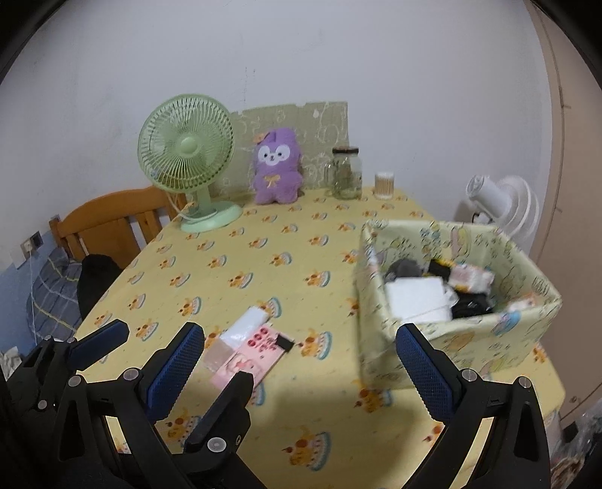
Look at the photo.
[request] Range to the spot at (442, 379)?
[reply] 0.064m
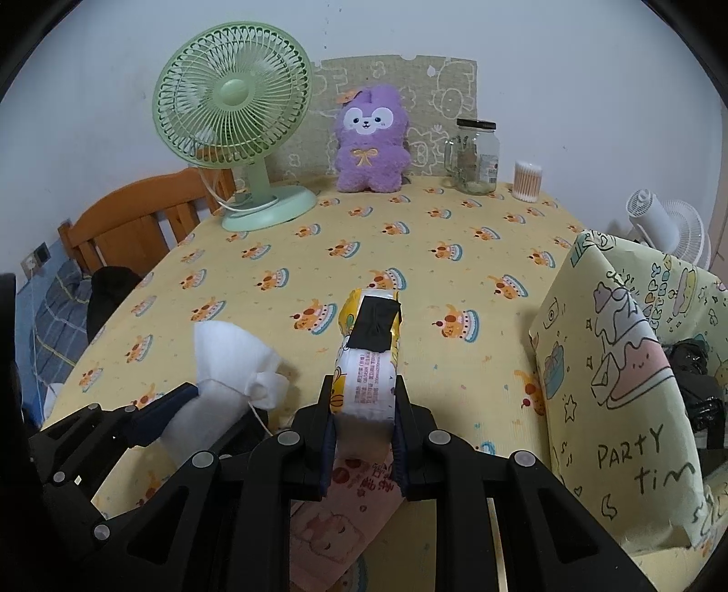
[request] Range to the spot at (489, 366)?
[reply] 0.181m
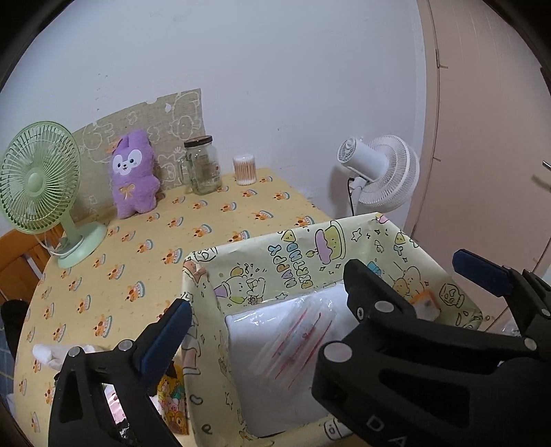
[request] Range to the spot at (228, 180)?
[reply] 0.579m
